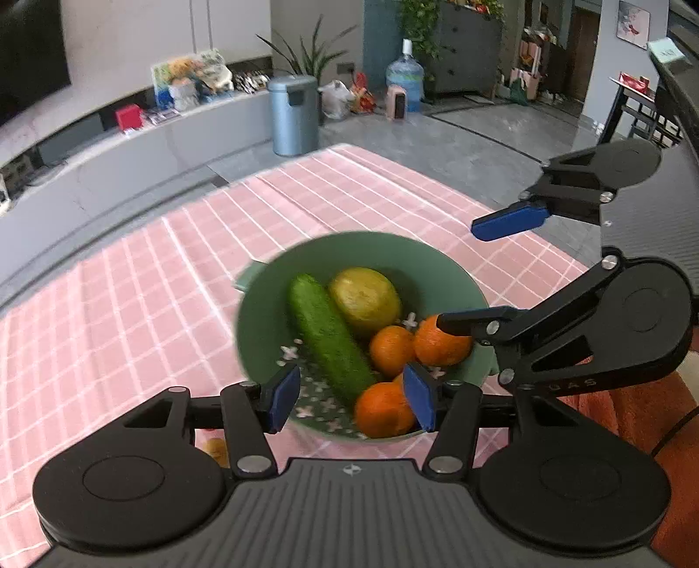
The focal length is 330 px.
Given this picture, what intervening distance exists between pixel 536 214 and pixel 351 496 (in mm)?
177

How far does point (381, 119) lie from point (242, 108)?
3.098 ft

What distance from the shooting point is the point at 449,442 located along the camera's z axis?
0.069 meters

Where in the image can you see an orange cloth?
[647, 406]

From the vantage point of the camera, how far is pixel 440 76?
2169 mm

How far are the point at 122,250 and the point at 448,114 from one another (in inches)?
94.98

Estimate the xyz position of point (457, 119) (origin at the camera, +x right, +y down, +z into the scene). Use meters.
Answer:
(0.790, -1.272, 2.090)

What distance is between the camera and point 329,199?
0.496 meters

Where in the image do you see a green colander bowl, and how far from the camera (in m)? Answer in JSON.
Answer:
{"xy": [280, 289], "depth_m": 0.285}

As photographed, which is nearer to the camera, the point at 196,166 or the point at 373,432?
the point at 373,432

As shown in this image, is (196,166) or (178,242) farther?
(196,166)

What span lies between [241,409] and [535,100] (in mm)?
4688

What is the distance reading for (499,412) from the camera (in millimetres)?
94

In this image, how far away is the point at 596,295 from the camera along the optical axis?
110 millimetres

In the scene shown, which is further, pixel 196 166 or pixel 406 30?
pixel 406 30

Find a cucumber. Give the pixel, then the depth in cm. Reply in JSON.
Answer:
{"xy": [328, 337], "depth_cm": 25.7}

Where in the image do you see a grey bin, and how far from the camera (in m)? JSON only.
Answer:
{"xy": [292, 115], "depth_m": 1.371}

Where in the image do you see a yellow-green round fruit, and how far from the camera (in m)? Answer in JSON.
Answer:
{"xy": [365, 299], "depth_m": 0.278}

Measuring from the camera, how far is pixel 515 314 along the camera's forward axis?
140 millimetres

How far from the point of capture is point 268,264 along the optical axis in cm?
26.8

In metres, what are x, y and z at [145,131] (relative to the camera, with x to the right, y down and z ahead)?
(-0.967, -0.750, 1.176)

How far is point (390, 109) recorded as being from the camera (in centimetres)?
189.6
